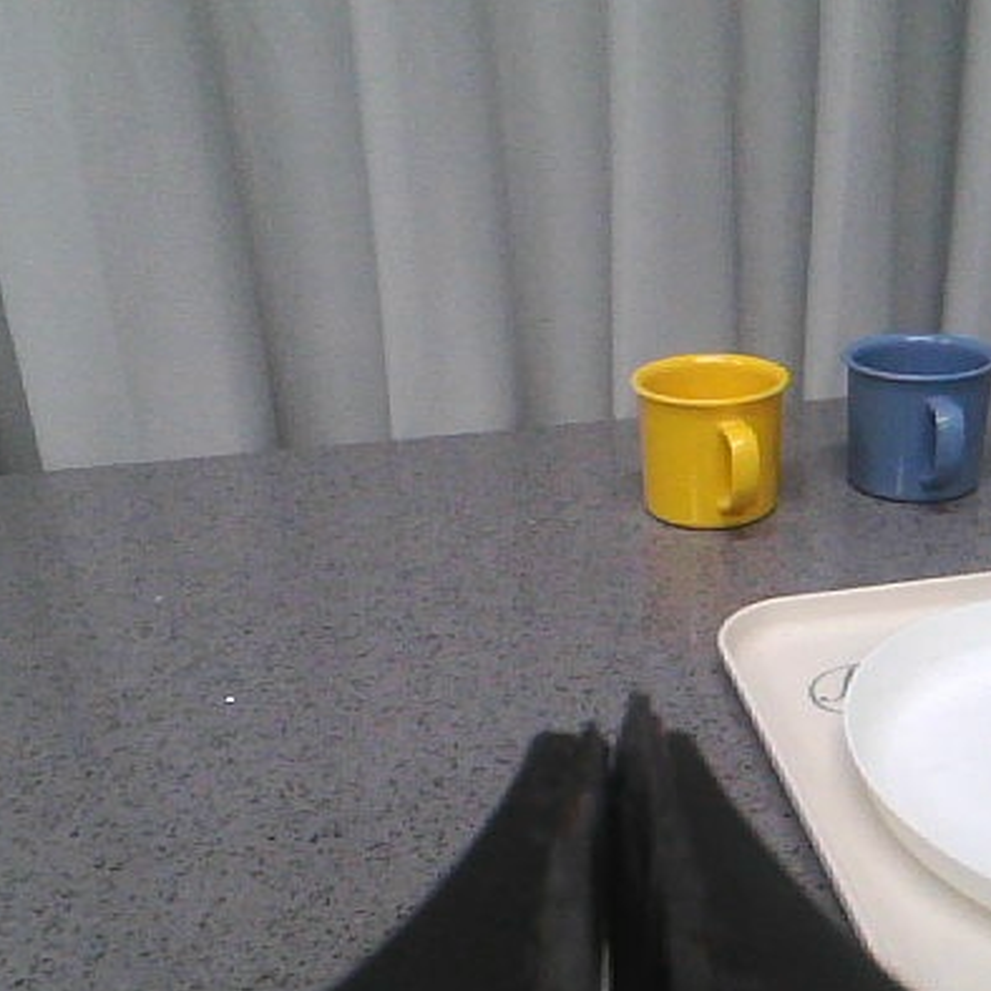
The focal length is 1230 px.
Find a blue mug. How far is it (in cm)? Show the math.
Position in the image: (914, 388)
Opposite edges: (848, 418), (984, 418)
Size in pixels = 984 − 848 = 136 px
Real size ≈ 6.5 cm
Depth = focal length × real size / size in pixels = 1230 × 6.5 / 136 = 58.8 cm
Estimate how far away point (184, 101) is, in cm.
64.6
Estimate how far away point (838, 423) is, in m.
0.72
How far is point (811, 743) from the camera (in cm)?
42.2
